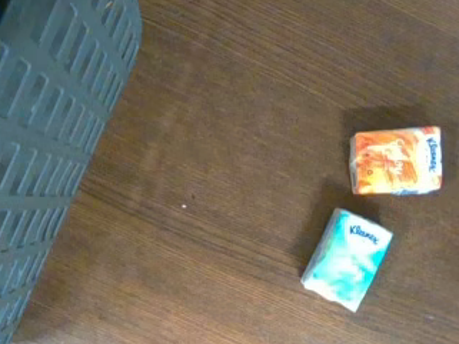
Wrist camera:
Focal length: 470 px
Q: From which side should air be blown at the orange pack at x=398, y=156 to move it away from the photo's middle, right or left?
A: left
Q: If the robot grabbed at the view's centre and missed the orange pack at x=398, y=156, which way should the next attempt move, right or left?
A: right
